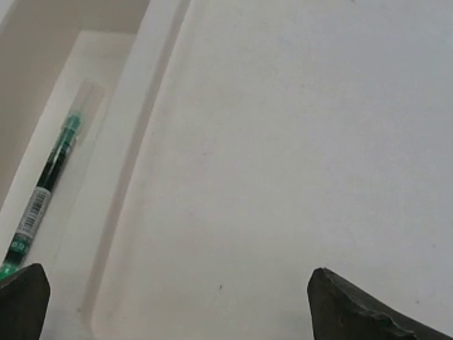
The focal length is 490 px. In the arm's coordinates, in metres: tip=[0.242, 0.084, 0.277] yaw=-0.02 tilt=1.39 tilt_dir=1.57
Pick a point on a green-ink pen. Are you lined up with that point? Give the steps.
Green-ink pen: pixel (87, 100)
Going straight down, the gripper lands at: (184, 305)
Offset right in the picture ≈ -0.075 m
Offset up in the picture ≈ 0.166 m
Picture right, in the arm's axes = (cos(yaw), sin(yaw)) = (cos(-0.02), sin(-0.02)) = (1.000, -0.020)
Picture up, in the arm's axes = (-sin(yaw), cos(yaw)) = (0.020, 1.000)
Move = offset right × picture right + offset up × picture up = -0.075 × (1.000, -0.020) + 0.166 × (0.020, 1.000) = (-0.072, 0.168) m
Goal = tip + move = (0.242, 0.084) + (-0.072, 0.168) = (0.170, 0.252) m
Distance to move = √((-0.072)² + 0.168²) = 0.183 m
Lined up (within 0.02 m)? 0.183 ≥ 0.02, so no
